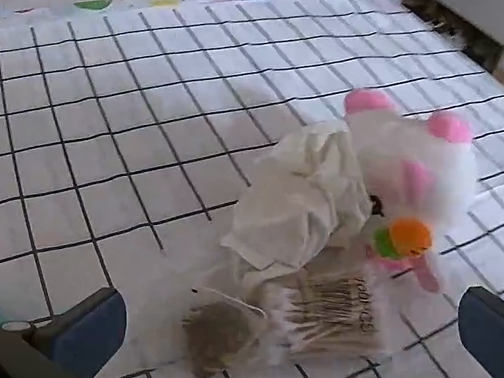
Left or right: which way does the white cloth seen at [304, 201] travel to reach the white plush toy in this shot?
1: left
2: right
2
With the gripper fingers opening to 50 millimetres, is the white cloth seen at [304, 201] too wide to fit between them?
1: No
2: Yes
2
